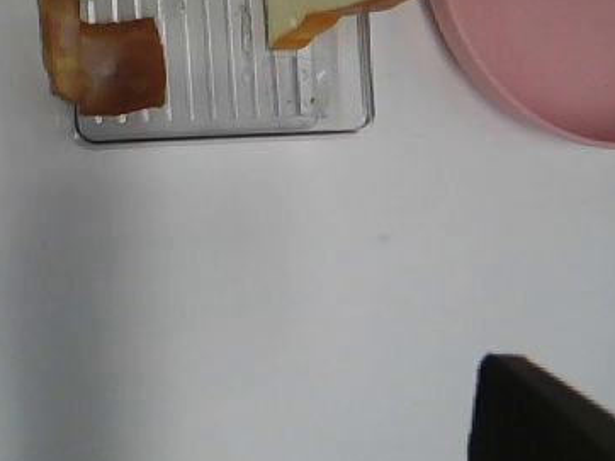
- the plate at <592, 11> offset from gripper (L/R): right by 21.6 centimetres
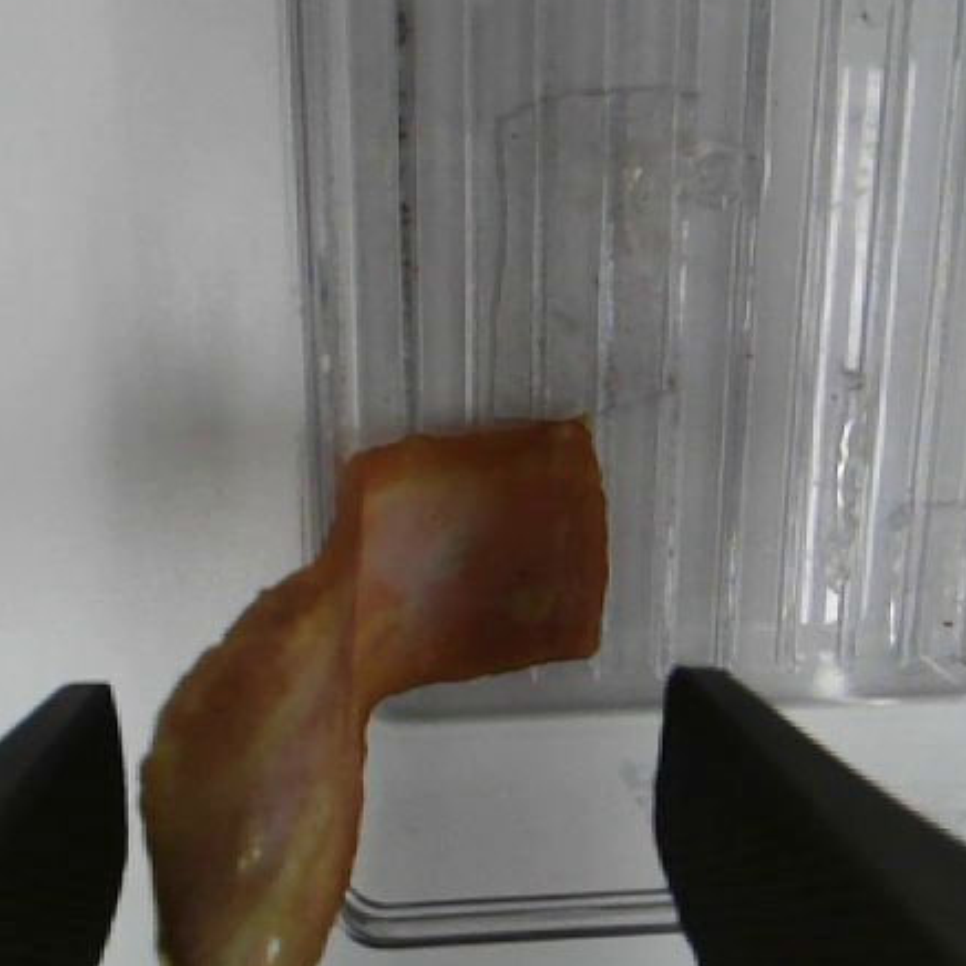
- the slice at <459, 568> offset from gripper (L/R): right by 1.4 centimetres
